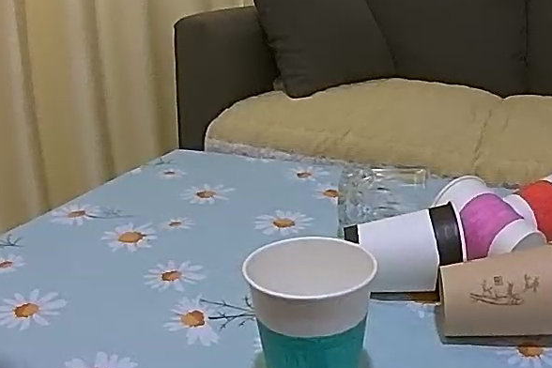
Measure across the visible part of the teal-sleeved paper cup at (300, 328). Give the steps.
Physical size ≈ 6.1 cm
Opposite edges: (260, 338), (367, 313)
Apparent size = sqrt((367 - 260)^2 + (338 - 313)^2) = 110 px
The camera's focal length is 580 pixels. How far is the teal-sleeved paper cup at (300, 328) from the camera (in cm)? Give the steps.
Depth = focal length * physical size / apparent size = 580 * 6.1 / 110 = 32.2 cm
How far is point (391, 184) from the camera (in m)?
0.54
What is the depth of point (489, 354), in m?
0.39
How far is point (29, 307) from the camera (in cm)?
44.2
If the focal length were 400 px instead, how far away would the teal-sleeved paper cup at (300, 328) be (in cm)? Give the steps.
Depth = focal length * physical size / apparent size = 400 * 6.1 / 110 = 22.2 cm
